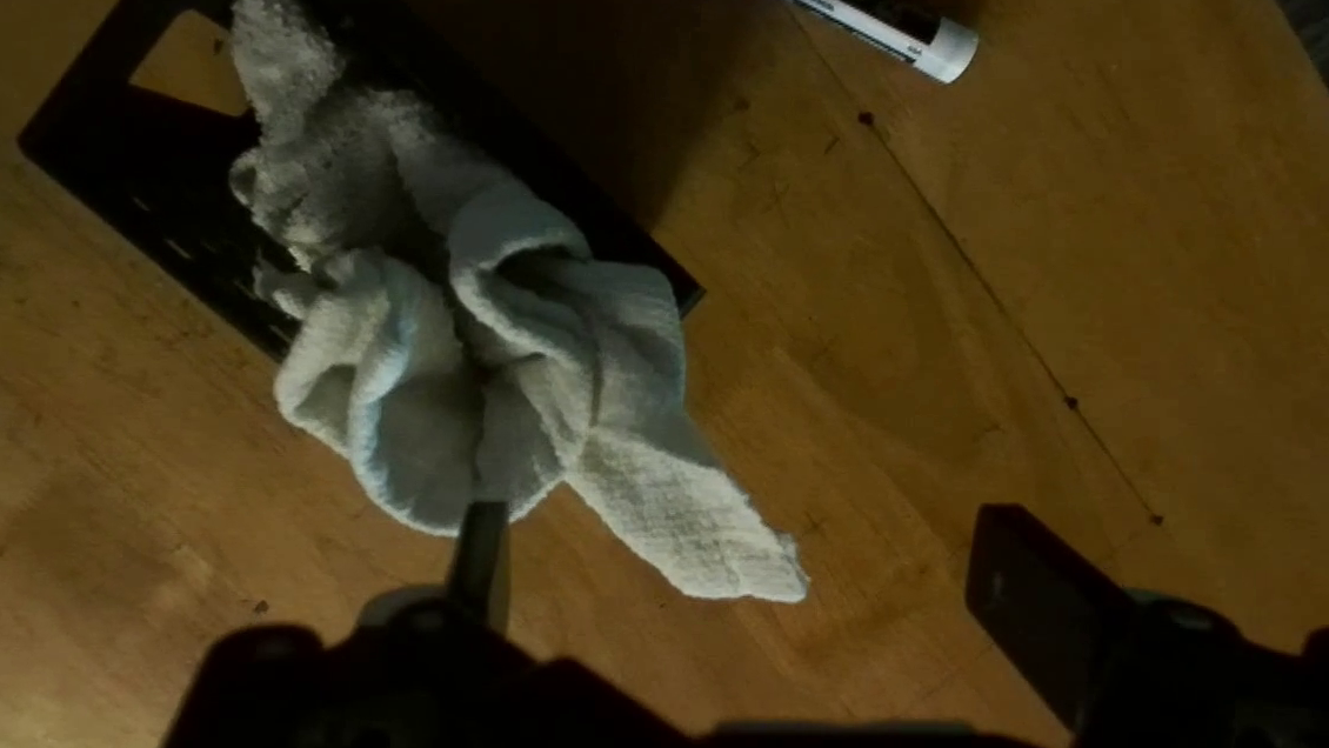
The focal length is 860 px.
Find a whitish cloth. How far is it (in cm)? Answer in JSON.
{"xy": [485, 371], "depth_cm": 22.1}
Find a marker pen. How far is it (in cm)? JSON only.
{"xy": [919, 35], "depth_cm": 30.0}
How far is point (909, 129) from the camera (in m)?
0.32
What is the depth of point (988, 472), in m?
0.36
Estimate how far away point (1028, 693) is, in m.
0.38
